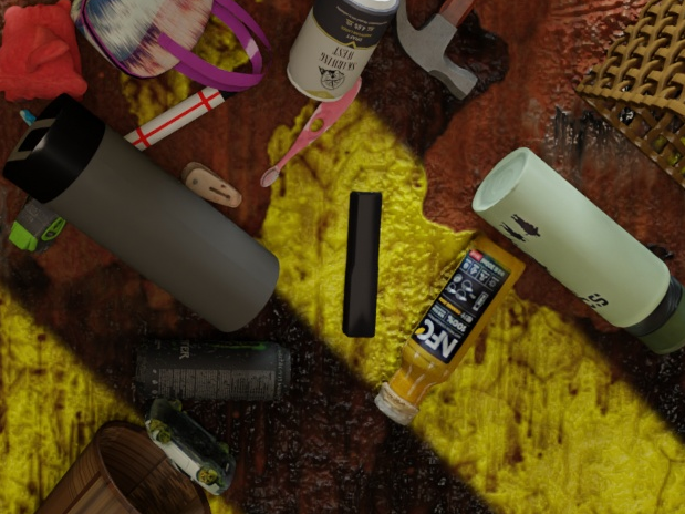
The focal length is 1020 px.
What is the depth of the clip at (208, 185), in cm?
91.1
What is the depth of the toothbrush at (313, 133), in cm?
92.6
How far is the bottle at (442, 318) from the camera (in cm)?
94.1
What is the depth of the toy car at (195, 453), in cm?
93.1
